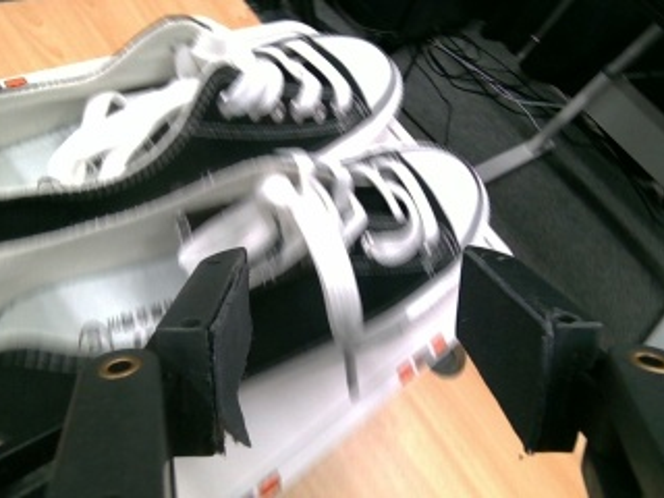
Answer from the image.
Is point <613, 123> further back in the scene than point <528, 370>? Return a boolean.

true

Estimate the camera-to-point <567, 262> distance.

1.54 m

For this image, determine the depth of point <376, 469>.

0.36 m

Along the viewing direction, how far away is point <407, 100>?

1.69 m

